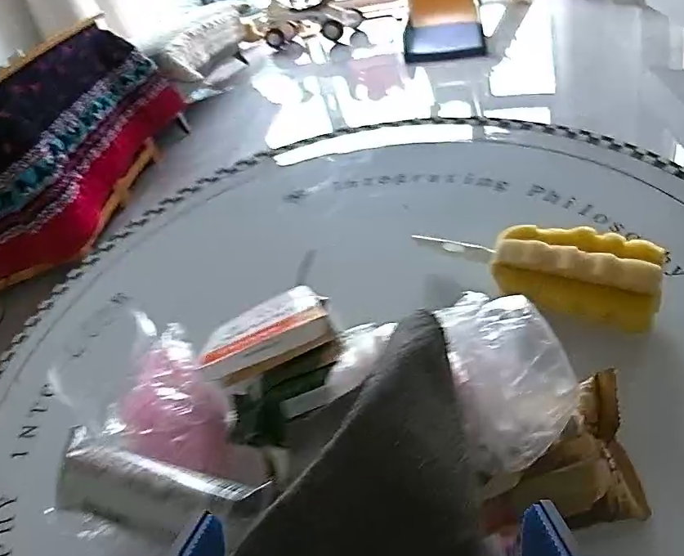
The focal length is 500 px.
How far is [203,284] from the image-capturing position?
410 millimetres

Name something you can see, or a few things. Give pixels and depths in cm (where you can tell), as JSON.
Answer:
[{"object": "red-patterned blanket", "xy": [29, 179], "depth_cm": 115.3}, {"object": "brown snack bag", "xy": [598, 464], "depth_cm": 17.7}, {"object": "small knife", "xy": [449, 245], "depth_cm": 34.7}, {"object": "yellow sponge", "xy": [578, 271], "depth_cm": 25.0}, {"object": "clear plastic bag", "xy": [502, 374]}, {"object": "dark grey cloth", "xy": [396, 537], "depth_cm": 12.3}]

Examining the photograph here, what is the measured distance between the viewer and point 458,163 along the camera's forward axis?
447 mm

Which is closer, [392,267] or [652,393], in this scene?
[652,393]

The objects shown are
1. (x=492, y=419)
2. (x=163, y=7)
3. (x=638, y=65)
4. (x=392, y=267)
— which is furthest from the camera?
(x=163, y=7)

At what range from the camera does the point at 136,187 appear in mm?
1762

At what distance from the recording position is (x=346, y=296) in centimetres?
35.0

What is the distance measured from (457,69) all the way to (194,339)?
5.994 feet

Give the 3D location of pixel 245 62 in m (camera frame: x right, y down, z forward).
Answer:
(-0.543, -1.238, 2.630)

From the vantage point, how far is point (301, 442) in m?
0.222

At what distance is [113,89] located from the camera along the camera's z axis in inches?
61.79

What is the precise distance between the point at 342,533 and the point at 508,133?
0.442m

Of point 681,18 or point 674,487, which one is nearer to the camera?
point 674,487

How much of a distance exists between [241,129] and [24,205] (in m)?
0.916

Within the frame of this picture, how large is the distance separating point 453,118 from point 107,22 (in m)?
3.568

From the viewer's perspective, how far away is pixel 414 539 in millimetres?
122

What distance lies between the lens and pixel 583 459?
175 millimetres

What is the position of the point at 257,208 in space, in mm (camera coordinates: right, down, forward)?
(-80, -68, 475)
